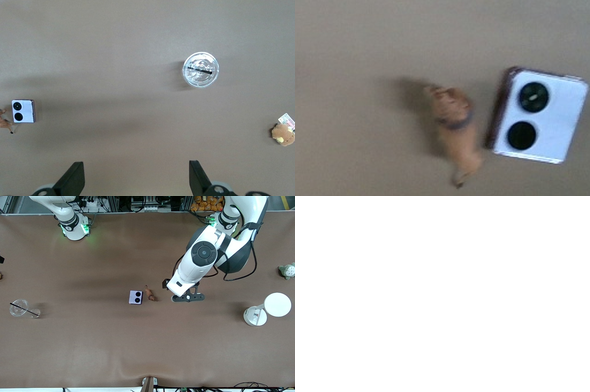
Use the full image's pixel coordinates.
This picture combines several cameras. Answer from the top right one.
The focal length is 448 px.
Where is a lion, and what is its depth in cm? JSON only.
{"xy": [455, 129], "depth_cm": 36.7}
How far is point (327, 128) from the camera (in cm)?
42.4
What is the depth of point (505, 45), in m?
0.42
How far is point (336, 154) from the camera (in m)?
0.43
